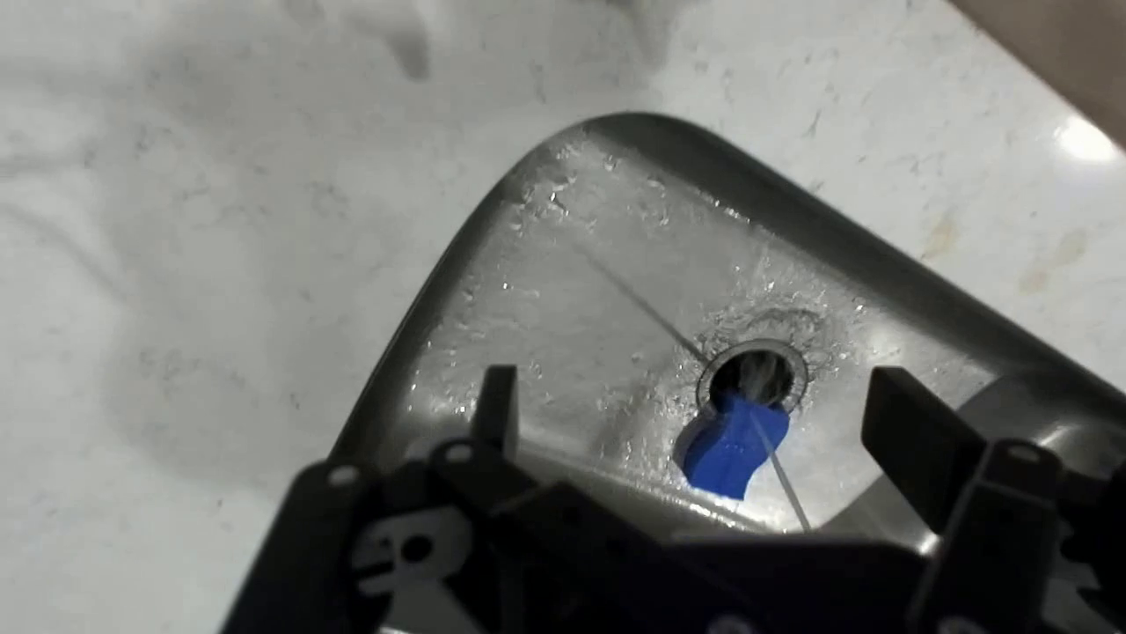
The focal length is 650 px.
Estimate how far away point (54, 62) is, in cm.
24.9
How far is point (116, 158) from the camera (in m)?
0.269
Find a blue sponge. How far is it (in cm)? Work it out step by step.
Position in the image: (725, 456)
Endpoints: (704, 489), (762, 405)
Size in the image = sqrt((762 - 704)^2 + (489 - 405)^2) = 102 px
Actual size ≈ 11.1 cm
Depth = focal length * actual size / size in the image = 650 * 11.1 / 102 = 70.7 cm
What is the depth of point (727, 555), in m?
0.092
